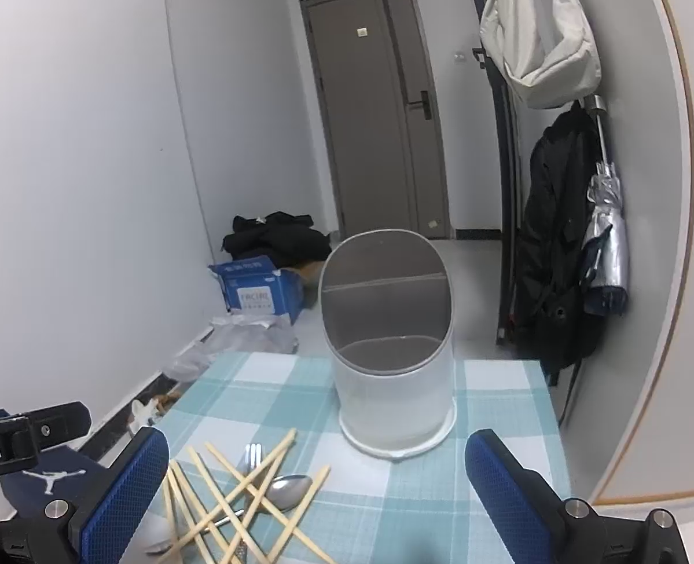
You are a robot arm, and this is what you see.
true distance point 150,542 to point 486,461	28 centimetres
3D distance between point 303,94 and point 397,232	255 centimetres
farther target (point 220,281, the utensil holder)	point 220,281
